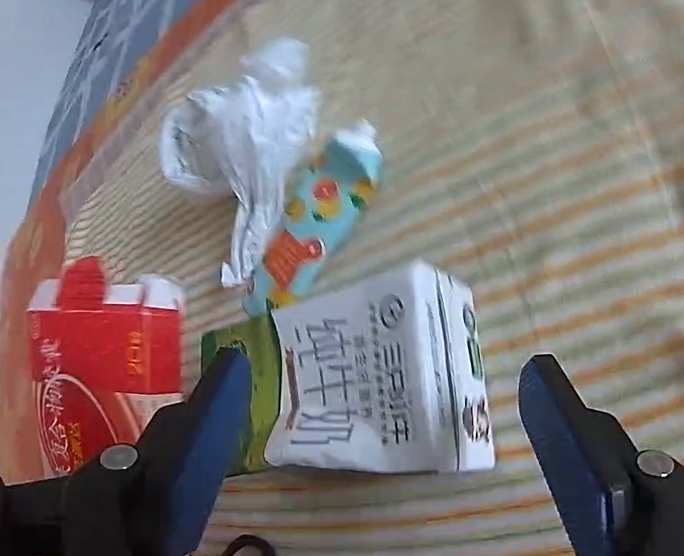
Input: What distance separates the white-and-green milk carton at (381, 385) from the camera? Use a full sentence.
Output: From the viewpoint of this photo, the white-and-green milk carton at (381, 385) is 15.3 cm away.
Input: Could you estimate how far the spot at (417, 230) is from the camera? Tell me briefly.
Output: The depth at the spot at (417, 230) is 20.3 cm.
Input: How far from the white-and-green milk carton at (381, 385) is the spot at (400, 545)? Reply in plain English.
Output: Straight-line distance, the spot at (400, 545) to the white-and-green milk carton at (381, 385): 7.4 cm.
